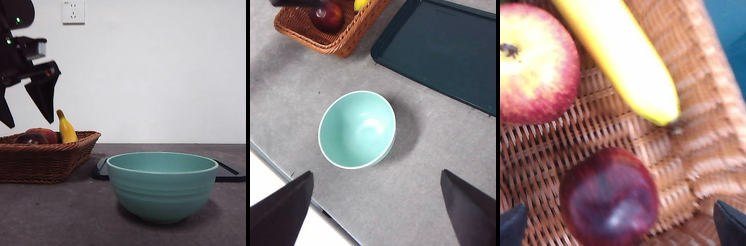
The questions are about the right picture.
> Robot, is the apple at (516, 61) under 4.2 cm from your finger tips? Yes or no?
no
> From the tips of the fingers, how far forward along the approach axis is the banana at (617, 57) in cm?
It's 8.0 cm.
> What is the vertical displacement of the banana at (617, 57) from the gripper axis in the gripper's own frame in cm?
Nudge it 6.2 cm up.
